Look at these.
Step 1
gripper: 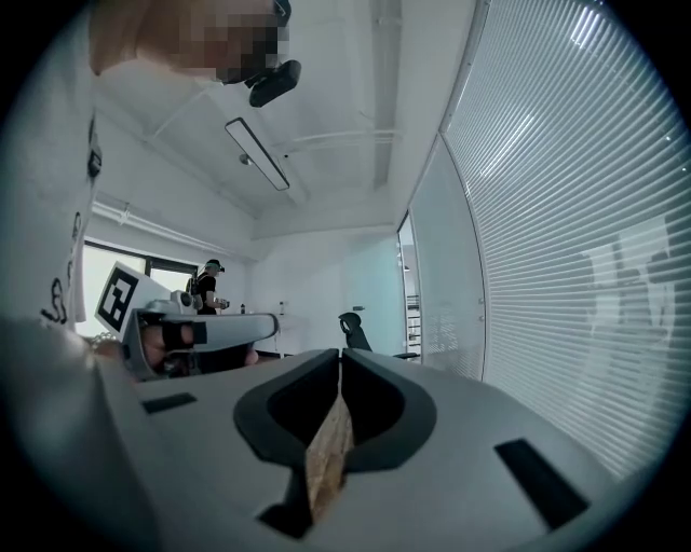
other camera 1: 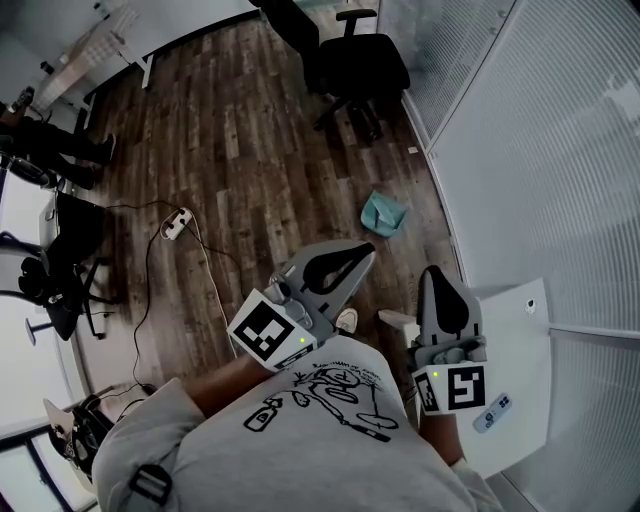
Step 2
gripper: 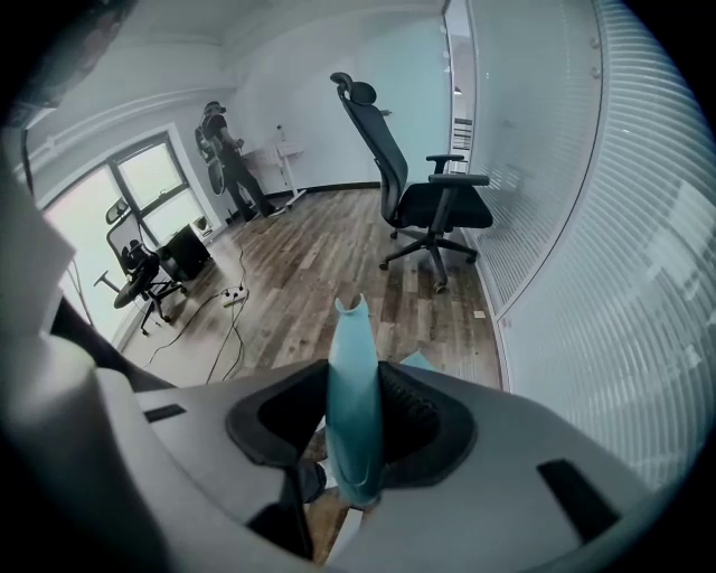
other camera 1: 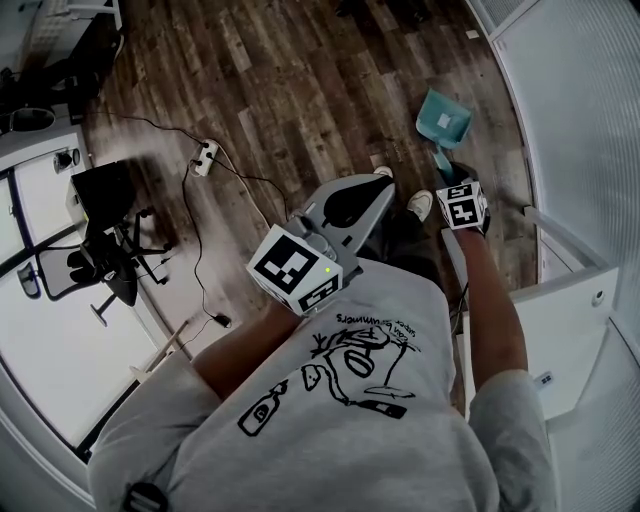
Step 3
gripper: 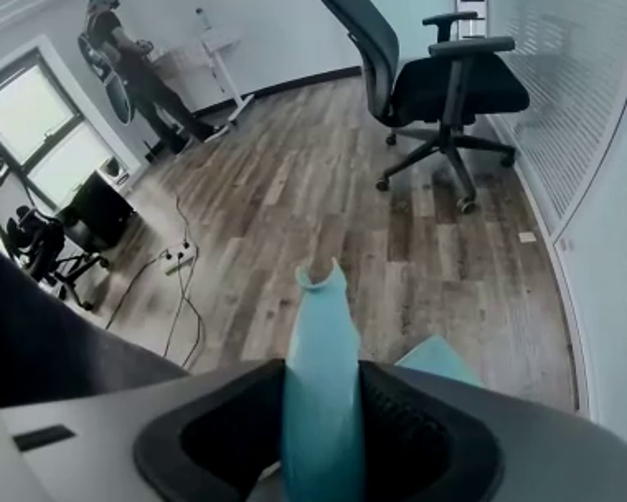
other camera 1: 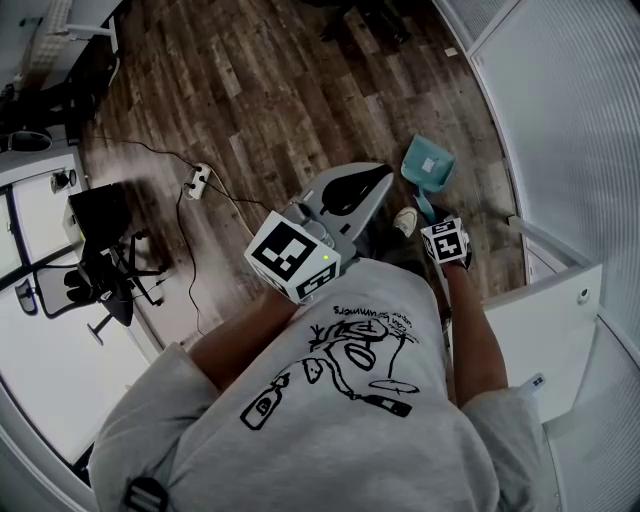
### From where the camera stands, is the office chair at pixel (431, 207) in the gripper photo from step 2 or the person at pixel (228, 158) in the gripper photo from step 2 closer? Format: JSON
{"result": "office chair"}

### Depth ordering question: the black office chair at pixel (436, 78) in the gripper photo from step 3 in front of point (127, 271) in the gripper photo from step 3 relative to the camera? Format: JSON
{"result": true}

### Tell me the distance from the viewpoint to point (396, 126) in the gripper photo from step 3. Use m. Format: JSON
{"result_m": 0.95}

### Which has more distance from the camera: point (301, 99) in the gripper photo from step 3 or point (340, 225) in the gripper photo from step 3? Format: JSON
{"result": "point (301, 99) in the gripper photo from step 3"}

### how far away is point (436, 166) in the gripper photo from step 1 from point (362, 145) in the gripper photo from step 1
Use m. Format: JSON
{"result_m": 1.49}

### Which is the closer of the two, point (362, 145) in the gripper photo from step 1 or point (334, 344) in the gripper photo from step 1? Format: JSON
{"result": "point (362, 145) in the gripper photo from step 1"}

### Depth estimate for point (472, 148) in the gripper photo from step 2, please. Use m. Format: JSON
{"result_m": 1.00}

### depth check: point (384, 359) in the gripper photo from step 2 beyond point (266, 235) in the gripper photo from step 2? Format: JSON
{"result": false}

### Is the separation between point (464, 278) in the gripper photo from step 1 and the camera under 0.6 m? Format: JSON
{"result": false}

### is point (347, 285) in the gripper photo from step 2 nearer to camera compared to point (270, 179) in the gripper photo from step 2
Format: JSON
{"result": true}

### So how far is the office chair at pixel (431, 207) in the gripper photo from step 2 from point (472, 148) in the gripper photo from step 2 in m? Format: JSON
{"result_m": 0.98}

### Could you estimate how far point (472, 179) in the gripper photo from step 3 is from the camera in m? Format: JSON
{"result_m": 1.03}

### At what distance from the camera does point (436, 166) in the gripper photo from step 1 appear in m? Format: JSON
{"result_m": 1.10}

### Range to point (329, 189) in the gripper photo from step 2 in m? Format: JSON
{"result_m": 2.63}

